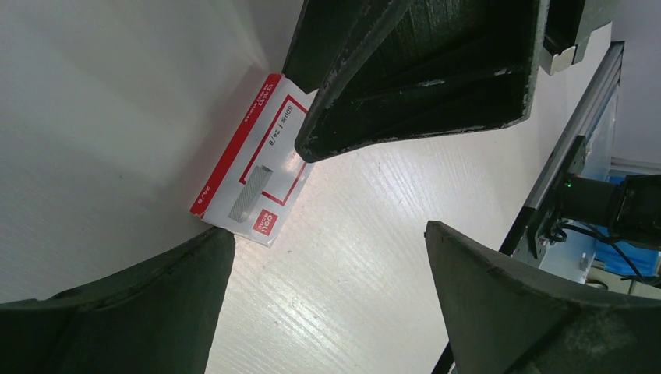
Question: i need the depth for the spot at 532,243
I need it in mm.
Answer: 455 mm

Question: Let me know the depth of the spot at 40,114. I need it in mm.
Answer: 101 mm

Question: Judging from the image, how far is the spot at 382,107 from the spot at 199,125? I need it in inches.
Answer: 2.9 in

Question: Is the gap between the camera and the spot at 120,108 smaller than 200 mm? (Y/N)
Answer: Y

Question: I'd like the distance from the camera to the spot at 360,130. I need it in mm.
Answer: 124 mm

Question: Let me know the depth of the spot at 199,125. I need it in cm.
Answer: 13.4 cm

